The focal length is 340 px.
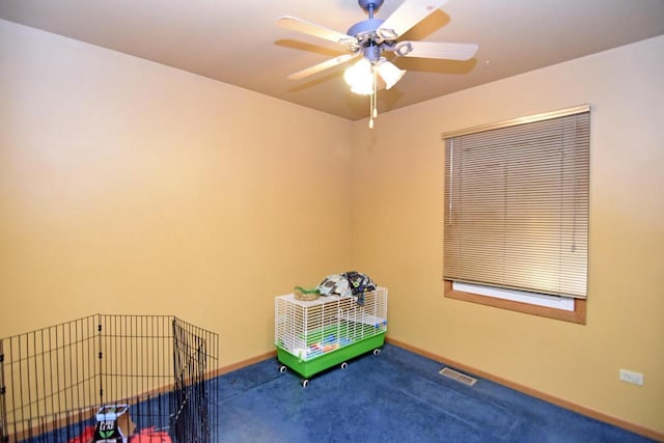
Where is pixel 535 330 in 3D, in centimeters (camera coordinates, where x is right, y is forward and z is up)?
(164, 278, -88)

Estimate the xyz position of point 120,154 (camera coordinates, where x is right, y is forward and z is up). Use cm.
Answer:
(-155, 254, 50)

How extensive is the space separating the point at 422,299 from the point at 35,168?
131 inches

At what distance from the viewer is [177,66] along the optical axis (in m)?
2.74

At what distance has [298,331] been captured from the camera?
10.1 ft

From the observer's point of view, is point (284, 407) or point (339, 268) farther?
point (339, 268)

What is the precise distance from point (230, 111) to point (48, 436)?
8.85ft

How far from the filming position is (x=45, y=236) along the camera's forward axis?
7.40 ft

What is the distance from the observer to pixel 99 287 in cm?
247

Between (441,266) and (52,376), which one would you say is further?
(441,266)

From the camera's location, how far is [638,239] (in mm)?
2326

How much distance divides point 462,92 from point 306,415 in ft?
9.92

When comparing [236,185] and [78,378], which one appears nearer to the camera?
[78,378]

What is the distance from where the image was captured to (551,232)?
268 centimetres

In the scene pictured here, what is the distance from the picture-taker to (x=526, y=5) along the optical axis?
188 centimetres

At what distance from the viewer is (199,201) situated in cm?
294

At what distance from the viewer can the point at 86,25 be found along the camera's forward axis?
2141 mm

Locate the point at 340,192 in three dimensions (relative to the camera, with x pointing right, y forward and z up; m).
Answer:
(0.11, 4.12, 0.35)

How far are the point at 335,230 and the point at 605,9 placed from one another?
2.91 metres

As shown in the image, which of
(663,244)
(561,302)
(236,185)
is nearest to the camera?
(663,244)

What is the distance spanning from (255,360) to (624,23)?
3.76 meters

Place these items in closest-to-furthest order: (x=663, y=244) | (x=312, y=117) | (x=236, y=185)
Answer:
(x=663, y=244) < (x=236, y=185) < (x=312, y=117)

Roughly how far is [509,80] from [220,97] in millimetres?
2478
